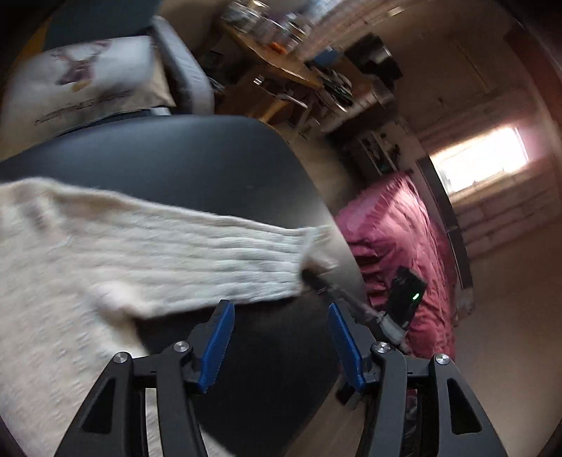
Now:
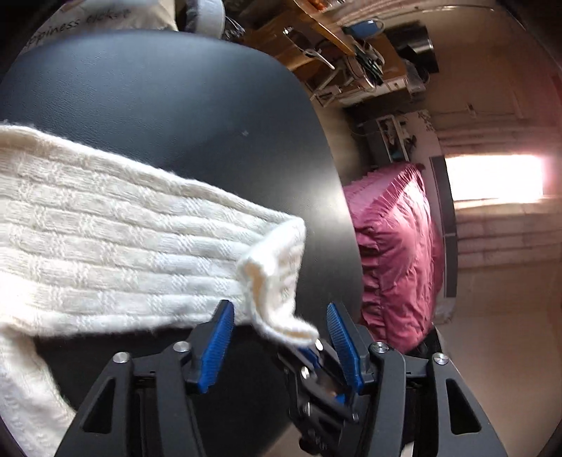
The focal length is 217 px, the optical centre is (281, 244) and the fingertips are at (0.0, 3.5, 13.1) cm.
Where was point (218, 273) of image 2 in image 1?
[253, 268]
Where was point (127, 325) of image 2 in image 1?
[202, 304]
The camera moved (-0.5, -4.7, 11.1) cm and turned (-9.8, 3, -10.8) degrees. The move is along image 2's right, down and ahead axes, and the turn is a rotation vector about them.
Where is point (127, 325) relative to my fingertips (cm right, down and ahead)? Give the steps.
In image 1: (202, 304)
Lens distortion: too large to triangulate
Depth ≈ 11.5 cm
Right of the camera ≈ -10.8 cm
Down from the camera ≈ 5.7 cm
Offset = (right, down, depth) - fingertips = (-10.8, 5.7, 11.5) - (0.0, 3.5, 13.1) = (-10.8, 2.2, -1.6) cm
Between the fingers? no
